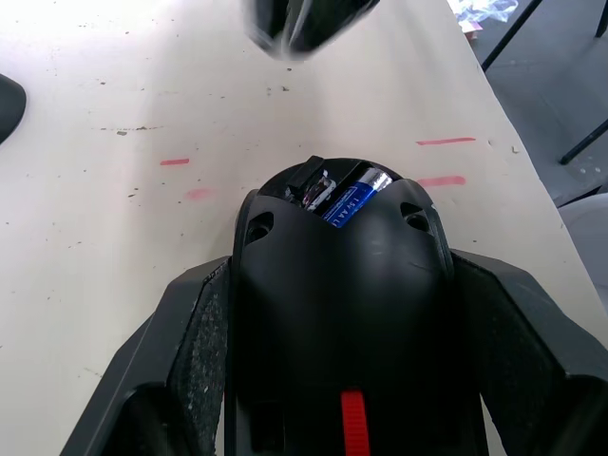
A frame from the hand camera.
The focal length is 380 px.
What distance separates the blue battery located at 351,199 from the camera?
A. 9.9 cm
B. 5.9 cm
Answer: A
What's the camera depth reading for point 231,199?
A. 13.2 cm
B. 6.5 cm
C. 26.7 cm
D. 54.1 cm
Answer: A
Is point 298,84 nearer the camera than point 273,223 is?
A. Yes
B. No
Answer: B
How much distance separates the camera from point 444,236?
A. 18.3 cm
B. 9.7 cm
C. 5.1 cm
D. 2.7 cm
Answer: B
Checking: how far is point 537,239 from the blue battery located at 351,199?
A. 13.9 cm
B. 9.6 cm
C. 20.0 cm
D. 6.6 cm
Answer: D
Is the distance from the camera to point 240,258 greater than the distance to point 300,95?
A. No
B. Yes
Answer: A
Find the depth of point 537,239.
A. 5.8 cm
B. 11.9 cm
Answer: B
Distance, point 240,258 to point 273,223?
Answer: 1.2 cm
